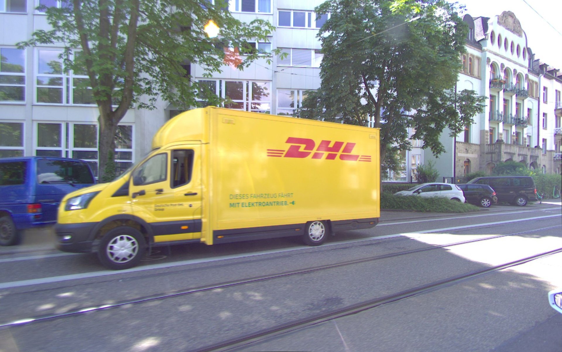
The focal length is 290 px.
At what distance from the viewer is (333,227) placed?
6.89 meters

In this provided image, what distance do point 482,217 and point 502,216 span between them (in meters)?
0.91

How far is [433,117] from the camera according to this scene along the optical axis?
16.5m

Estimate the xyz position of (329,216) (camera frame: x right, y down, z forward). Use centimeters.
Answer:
(109, 88, 681)

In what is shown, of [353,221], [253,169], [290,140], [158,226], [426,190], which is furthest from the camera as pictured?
[426,190]

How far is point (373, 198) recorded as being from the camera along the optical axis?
297 inches

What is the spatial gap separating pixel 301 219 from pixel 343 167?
1645mm

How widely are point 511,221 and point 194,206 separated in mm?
11431

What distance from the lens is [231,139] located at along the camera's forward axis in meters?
5.65

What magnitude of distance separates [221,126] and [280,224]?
91.6 inches

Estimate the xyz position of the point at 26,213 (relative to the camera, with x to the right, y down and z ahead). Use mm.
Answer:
(-5490, 722, 6172)

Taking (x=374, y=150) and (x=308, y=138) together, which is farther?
(x=374, y=150)

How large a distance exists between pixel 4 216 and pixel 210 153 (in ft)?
15.7

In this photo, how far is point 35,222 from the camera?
20.4 feet

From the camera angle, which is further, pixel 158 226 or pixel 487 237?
pixel 487 237

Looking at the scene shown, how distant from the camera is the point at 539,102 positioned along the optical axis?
4044 centimetres

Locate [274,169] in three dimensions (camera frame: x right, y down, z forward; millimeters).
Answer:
(-188, -167, 6092)

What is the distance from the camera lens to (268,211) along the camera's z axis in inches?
237

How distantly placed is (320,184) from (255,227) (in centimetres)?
184

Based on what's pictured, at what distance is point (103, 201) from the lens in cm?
468

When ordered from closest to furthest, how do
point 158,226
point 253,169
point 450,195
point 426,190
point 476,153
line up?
point 158,226 → point 253,169 → point 450,195 → point 426,190 → point 476,153

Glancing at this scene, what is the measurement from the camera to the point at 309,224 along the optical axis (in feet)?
21.7
